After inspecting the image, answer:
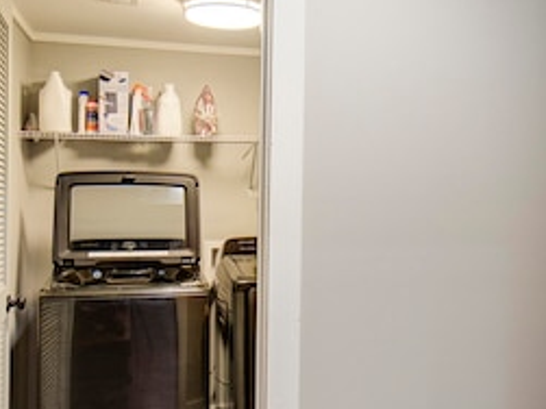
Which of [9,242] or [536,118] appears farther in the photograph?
[9,242]

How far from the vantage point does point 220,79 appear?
11.9 feet

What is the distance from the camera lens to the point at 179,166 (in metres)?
3.57

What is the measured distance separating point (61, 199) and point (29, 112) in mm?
653

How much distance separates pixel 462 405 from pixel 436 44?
1.05 metres

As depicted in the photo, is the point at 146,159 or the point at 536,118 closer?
the point at 536,118

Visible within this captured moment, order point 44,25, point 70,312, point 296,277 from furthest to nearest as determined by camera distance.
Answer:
point 44,25, point 70,312, point 296,277

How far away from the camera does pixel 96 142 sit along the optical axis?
11.3ft

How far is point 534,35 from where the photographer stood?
5.73 feet

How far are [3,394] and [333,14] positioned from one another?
181 centimetres

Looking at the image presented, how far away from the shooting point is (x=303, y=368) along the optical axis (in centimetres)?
167

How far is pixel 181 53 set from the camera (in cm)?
360

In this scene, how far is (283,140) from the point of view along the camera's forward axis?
1.60m

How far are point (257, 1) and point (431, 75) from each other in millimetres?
1278

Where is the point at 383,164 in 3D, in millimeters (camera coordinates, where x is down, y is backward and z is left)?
(-115, -1680, -315)

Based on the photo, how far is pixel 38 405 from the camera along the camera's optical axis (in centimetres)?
273

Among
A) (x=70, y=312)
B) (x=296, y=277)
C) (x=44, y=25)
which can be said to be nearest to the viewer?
(x=296, y=277)

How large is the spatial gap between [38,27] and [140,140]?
813 mm

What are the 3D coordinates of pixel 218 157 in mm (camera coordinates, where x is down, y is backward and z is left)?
(-281, -3611, 307)

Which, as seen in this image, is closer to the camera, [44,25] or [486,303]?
[486,303]

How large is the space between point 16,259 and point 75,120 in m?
0.77

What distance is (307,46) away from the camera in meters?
1.62

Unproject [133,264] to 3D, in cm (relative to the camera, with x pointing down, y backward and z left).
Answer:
(28, -304, 66)
